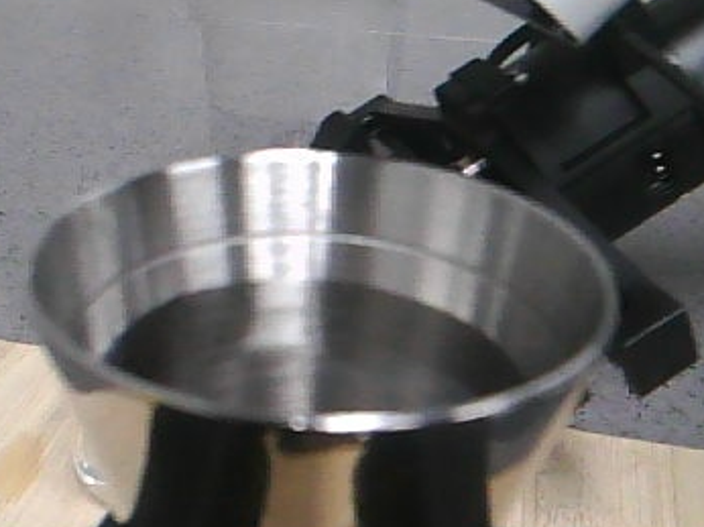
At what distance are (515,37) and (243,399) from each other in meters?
0.245

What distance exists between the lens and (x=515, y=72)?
30.4 cm

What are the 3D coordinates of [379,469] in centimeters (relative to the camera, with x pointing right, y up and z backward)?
(0.2, -1.3, -6.4)

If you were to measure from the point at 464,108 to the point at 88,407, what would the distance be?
236mm

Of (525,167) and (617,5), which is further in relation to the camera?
(525,167)

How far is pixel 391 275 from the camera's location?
0.347 ft

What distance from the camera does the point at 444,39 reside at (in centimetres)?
74.0

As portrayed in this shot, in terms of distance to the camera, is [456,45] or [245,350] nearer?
[245,350]

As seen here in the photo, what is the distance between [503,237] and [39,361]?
271 millimetres

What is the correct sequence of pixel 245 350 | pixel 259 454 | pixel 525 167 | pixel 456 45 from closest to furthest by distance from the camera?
pixel 259 454, pixel 245 350, pixel 525 167, pixel 456 45

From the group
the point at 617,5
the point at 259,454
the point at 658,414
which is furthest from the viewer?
the point at 658,414

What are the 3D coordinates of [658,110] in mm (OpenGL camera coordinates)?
(86, 43, -289)

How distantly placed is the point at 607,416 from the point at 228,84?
0.366 m

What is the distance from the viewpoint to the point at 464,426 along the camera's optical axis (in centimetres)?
6.4

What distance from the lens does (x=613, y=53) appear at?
29.6 cm

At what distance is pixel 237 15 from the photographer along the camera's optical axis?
0.771 meters

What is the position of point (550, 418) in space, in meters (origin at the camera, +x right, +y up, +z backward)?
(0.014, -0.011, -0.073)

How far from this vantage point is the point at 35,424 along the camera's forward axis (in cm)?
31.1

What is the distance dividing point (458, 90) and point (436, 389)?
0.205m

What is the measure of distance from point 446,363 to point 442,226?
1.4 centimetres

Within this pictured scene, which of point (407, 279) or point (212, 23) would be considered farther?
point (212, 23)

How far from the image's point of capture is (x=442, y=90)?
0.993 ft

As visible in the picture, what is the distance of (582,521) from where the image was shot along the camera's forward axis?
287 mm
